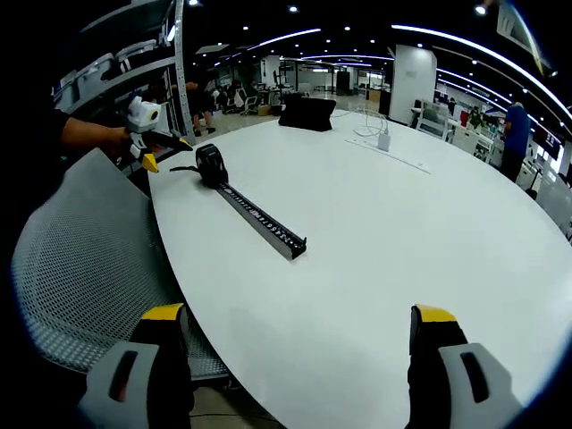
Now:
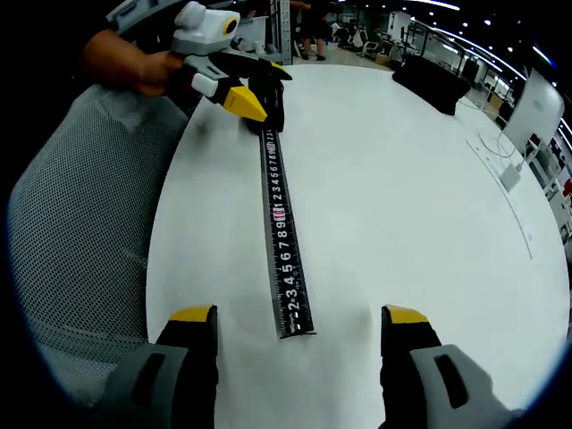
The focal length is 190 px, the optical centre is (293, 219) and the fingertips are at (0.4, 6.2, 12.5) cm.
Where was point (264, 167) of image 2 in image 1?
[238, 206]
